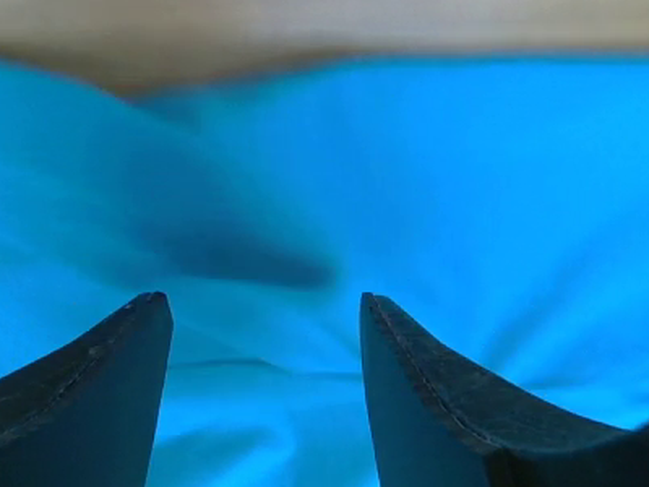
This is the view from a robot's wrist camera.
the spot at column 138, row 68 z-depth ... 0.15 m
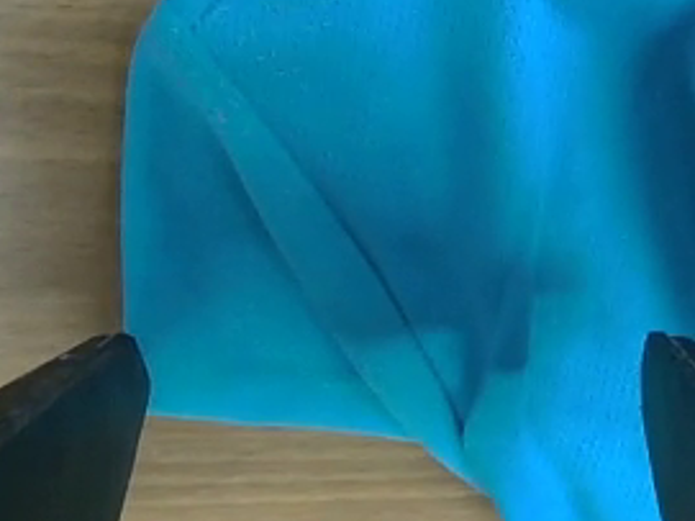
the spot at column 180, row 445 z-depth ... 0.19 m
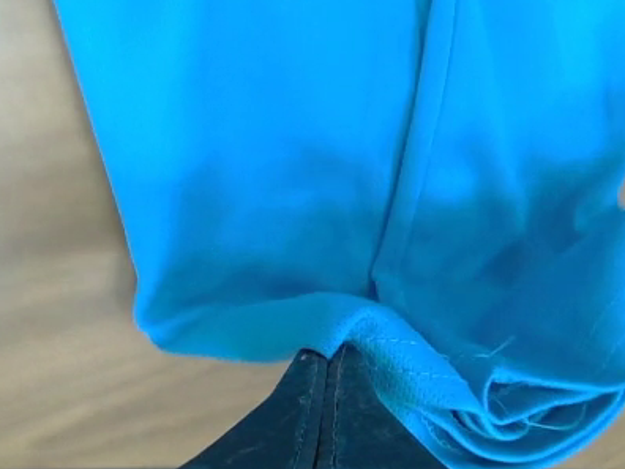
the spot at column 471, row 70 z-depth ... 0.21 m
